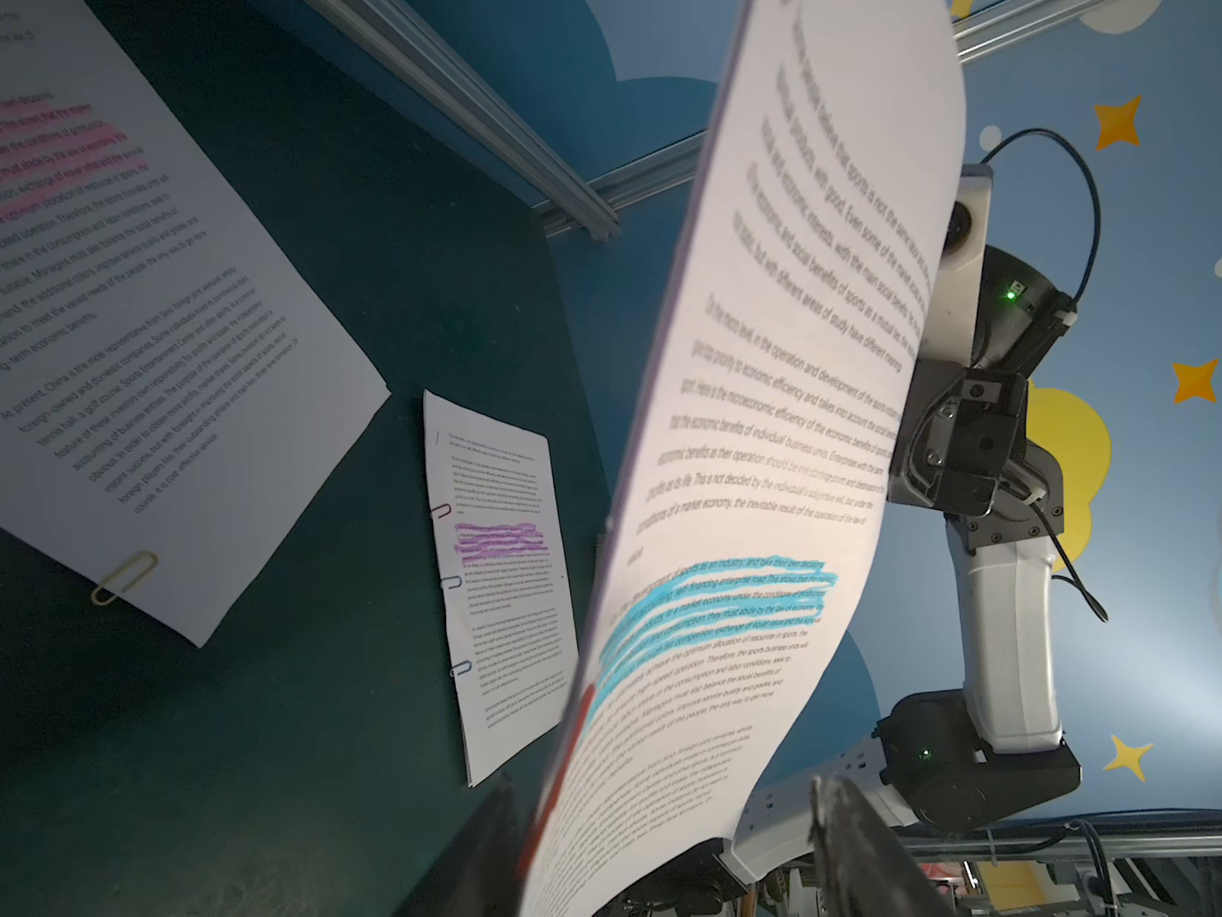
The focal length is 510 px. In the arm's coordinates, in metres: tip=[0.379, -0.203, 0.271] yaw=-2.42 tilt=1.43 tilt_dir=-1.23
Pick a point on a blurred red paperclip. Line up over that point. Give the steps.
Blurred red paperclip: pixel (575, 740)
Where the gripper would land: left of the picture
Error right in the picture ≈ -0.027 m, after correcting for the viewing angle (in raw pixels, the point is right of the landing spot)
Error up in the picture ≈ 0.001 m
Picture right, in the arm's axes = (cos(yaw), sin(yaw)) = (cos(-2.42), sin(-2.42)) = (-0.751, -0.661)
Picture up, in the arm's axes = (-sin(yaw), cos(yaw)) = (0.661, -0.751)
Move = error right * picture right + error up * picture up = -0.027 * (-0.751, -0.661) + 0.001 * (0.661, -0.751) = (0.021, 0.017) m
Goal = tip + move = (0.379, -0.203) + (0.021, 0.017) = (0.400, -0.186) m
Length of the move = sqrt(0.021^2 + 0.017^2) = 0.027 m
Lined up before moving (within 0.02 m)? 0.027 >= 0.02, so no
